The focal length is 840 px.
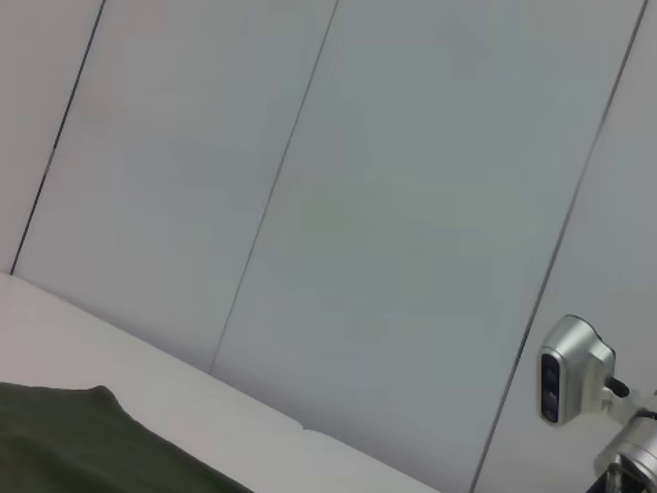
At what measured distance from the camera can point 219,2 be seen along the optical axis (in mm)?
1174

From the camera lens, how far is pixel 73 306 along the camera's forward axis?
1218 millimetres

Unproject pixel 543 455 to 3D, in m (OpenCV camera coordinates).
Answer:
(0.231, 0.225, 0.907)

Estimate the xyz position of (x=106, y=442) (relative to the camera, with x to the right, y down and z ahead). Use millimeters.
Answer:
(-185, 164, 706)

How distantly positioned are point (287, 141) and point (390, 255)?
0.216m

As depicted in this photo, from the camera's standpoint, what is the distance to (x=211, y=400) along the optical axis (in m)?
0.978

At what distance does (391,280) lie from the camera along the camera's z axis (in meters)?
1.011

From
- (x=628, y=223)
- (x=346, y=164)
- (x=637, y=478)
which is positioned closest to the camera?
(x=637, y=478)

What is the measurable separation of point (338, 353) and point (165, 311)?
27.1cm

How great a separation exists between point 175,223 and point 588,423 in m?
0.602

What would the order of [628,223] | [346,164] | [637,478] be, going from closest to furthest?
[637,478], [628,223], [346,164]

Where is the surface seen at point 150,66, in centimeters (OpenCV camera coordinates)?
(-25.6, -26.0, 121.6)

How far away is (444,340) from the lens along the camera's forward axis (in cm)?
97.2

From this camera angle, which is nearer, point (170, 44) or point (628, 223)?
point (628, 223)

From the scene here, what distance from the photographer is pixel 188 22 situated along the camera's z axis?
3.918 feet

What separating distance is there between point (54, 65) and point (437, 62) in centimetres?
57.0

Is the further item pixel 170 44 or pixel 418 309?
pixel 170 44

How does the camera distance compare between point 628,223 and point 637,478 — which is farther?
point 628,223

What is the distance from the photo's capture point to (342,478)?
2.804 feet

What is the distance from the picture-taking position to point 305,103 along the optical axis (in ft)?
3.592

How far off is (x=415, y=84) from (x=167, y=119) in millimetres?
375

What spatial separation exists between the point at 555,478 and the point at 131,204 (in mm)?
680

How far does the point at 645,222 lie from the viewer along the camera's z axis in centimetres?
88.8
